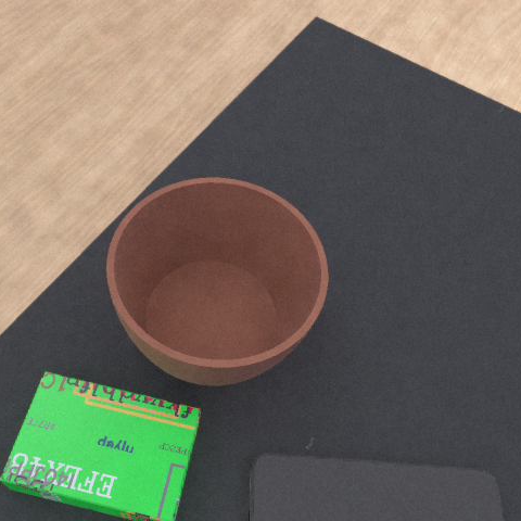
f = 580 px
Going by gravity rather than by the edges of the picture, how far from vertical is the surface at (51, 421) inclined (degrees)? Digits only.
90
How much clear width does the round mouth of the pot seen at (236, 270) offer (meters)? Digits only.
0.12
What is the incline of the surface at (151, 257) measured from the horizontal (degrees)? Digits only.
74
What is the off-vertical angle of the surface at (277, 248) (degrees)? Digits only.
13
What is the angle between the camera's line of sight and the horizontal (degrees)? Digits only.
57
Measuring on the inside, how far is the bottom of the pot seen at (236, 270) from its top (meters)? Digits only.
0.07
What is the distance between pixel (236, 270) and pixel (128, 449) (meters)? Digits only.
0.15
